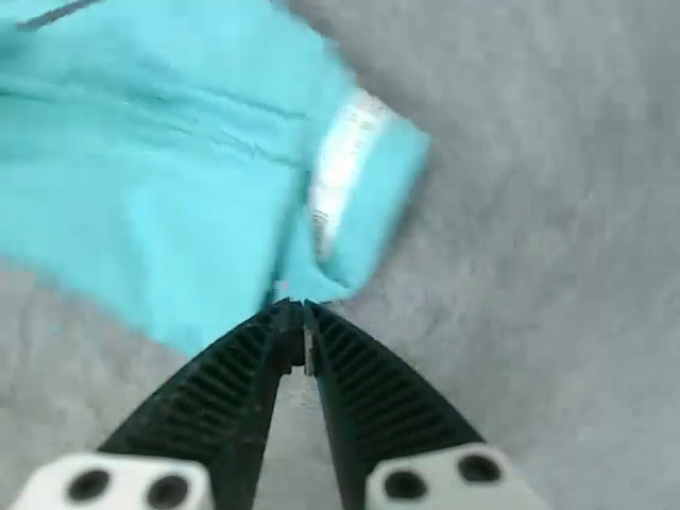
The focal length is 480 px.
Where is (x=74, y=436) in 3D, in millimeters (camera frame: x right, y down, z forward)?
(-111, 80, 207)

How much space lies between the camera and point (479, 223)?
7.77 inches

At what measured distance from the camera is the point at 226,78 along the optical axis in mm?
159

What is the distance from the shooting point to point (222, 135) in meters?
0.16

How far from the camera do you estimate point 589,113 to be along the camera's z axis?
18.8 centimetres

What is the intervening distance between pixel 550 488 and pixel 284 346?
20.7 centimetres

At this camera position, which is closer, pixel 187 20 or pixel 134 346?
pixel 187 20

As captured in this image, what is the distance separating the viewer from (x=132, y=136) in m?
0.17

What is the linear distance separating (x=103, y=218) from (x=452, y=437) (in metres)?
0.14

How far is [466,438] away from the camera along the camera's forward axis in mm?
85

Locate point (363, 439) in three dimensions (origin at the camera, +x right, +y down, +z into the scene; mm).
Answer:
(5, 34, 86)

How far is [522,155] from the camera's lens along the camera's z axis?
19.0cm

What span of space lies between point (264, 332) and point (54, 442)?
0.494ft

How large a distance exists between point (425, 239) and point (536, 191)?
0.05 meters

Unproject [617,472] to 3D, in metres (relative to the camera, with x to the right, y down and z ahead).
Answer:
(0.148, 0.117, 0.252)

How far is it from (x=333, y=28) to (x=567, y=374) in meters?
0.18

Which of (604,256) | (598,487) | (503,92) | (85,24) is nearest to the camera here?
(85,24)

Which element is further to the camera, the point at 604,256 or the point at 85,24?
the point at 604,256

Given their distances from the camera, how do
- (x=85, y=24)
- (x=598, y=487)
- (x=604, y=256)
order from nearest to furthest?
(x=85, y=24) < (x=604, y=256) < (x=598, y=487)

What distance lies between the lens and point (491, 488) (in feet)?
0.24

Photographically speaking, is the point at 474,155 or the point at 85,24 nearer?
the point at 85,24

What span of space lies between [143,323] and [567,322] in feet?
0.60

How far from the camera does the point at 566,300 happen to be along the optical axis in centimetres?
21.5
